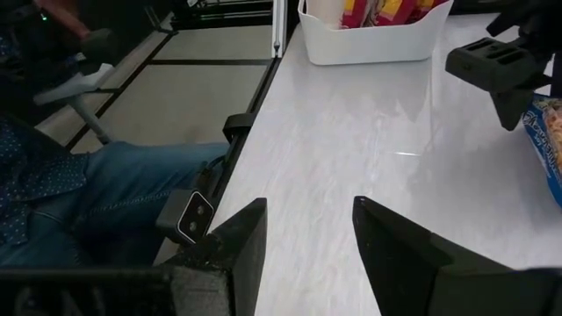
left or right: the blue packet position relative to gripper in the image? right
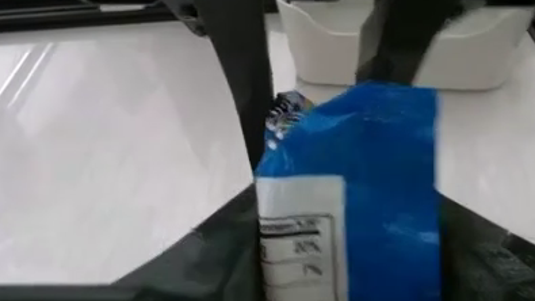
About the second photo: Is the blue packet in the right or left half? right
